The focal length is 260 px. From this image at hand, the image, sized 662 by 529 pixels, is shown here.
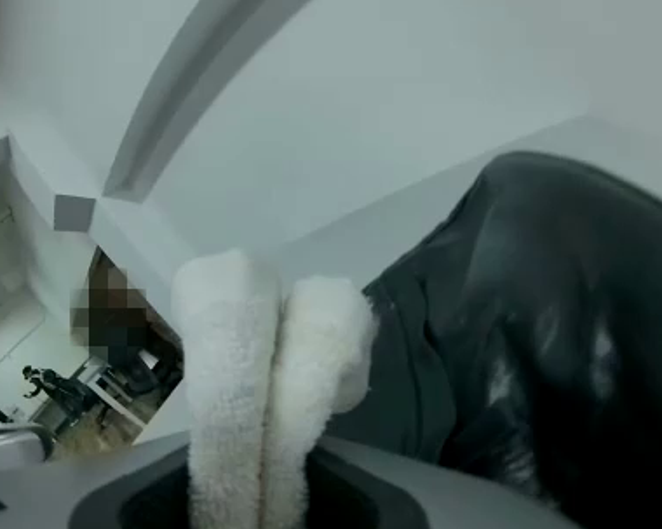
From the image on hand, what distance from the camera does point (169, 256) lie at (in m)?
1.188

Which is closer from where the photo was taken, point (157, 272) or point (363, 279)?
point (363, 279)

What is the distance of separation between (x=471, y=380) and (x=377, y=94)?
75.8 cm

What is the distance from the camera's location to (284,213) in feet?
3.176

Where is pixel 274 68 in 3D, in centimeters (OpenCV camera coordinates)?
(-13.2, -58.6, 69.2)

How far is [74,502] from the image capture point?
24 millimetres

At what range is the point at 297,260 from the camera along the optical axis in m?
0.782

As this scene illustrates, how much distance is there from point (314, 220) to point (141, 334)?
159.4 centimetres

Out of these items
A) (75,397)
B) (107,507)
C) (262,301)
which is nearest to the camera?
(107,507)

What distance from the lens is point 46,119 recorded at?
772mm

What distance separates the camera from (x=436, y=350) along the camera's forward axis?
0.159 meters

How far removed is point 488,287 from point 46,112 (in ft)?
5.828

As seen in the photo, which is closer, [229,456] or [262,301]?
[229,456]

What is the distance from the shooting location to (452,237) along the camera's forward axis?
0.705ft

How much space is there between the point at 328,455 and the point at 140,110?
109.9cm

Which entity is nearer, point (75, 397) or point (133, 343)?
point (133, 343)

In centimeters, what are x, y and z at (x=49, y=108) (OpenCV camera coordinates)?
(-127.9, -85.4, 73.3)

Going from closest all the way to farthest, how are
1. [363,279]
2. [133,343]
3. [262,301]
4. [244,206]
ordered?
[262,301], [363,279], [244,206], [133,343]

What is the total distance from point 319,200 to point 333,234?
0.171 m

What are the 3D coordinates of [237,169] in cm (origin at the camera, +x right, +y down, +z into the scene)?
(-32.7, -36.0, 91.3)

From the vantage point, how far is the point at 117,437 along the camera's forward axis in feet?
5.903

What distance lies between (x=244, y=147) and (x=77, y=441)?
4.569 metres

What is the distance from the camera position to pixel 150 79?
61.7 centimetres
